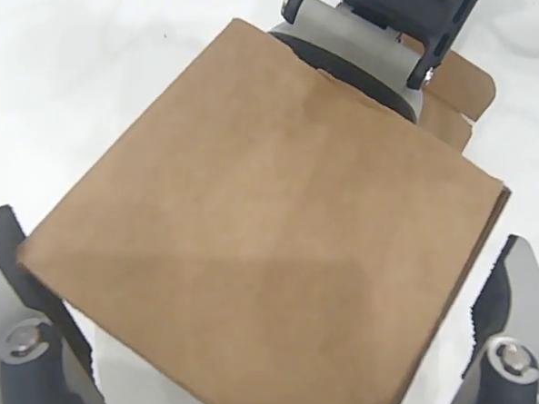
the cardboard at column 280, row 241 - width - 9cm
